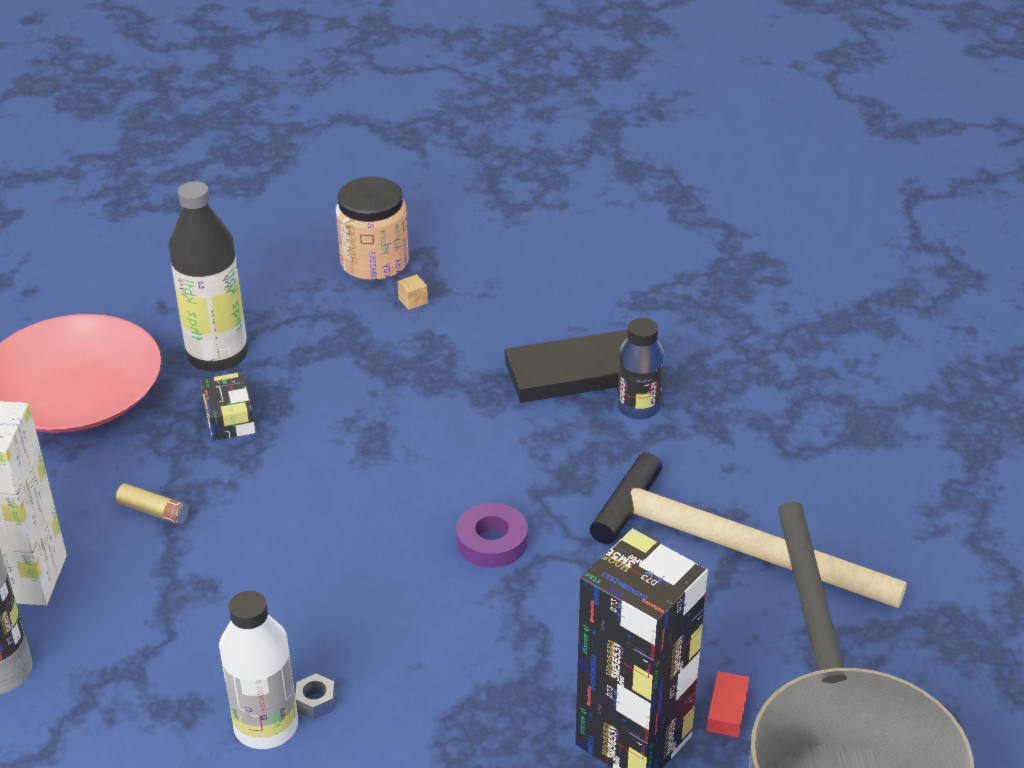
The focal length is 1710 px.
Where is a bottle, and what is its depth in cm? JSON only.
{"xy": [207, 284], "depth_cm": 175.2}
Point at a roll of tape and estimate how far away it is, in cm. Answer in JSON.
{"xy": [496, 548], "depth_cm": 159.6}
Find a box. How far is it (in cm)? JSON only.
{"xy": [227, 406], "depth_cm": 173.3}
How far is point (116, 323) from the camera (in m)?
1.836
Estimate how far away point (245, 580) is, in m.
1.593
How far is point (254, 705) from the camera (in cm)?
140.8
